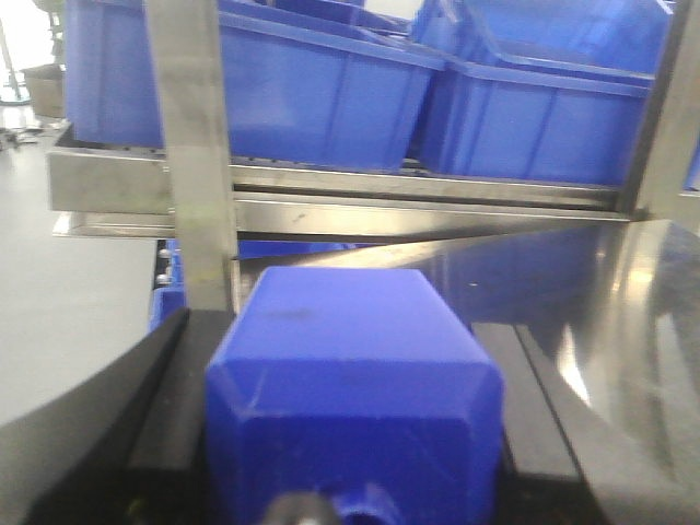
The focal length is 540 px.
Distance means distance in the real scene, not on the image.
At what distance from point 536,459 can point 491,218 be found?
2.186ft

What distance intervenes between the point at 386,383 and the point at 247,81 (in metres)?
0.632

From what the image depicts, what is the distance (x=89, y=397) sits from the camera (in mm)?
81

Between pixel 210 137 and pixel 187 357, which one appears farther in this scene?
pixel 210 137

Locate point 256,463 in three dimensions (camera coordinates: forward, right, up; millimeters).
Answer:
(72, -10, -29)

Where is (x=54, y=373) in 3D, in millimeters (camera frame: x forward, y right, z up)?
(1575, -798, -383)

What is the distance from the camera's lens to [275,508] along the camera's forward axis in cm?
6.7

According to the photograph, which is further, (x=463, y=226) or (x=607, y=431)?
(x=463, y=226)

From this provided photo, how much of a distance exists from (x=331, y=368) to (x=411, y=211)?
61.4 centimetres

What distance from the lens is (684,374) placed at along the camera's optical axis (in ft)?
1.551

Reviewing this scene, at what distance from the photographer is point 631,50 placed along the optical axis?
3.208 ft

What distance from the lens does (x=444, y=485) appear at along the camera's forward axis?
0.073 m

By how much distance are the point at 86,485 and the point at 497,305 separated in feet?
1.760

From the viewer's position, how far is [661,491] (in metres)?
0.067

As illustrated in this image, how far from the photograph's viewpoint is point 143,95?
616 mm

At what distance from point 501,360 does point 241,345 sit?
0.159 feet

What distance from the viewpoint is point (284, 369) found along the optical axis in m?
0.077

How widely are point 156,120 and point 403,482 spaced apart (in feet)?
2.036

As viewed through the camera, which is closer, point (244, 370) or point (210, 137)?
point (244, 370)

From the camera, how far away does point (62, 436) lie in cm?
7.0

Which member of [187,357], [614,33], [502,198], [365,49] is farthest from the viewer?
[614,33]

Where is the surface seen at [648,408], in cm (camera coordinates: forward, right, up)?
(43.5, 25.2, -13.4)

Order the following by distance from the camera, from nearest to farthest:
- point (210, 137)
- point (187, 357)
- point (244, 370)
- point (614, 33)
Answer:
point (244, 370) → point (187, 357) → point (210, 137) → point (614, 33)
